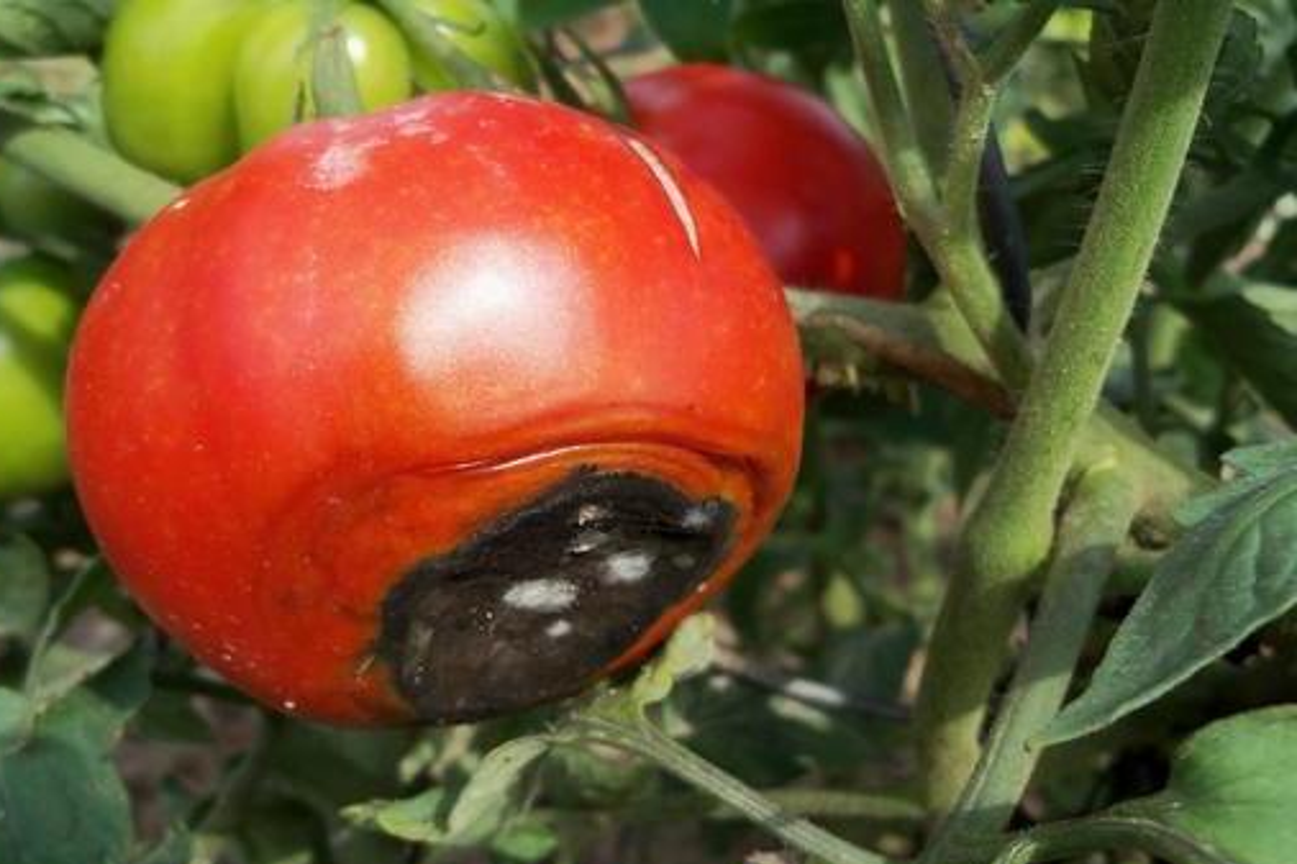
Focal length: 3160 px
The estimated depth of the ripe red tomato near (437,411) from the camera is 31.5 cm.
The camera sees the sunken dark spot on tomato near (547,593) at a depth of 33.9 cm.
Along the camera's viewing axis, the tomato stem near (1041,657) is 33.1 cm out.
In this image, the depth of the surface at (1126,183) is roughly 30.4 cm.
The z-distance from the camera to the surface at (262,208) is 32.6 cm.
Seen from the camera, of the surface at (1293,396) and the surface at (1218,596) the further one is the surface at (1293,396).
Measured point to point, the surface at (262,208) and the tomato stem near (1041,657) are 9.4 cm apart.
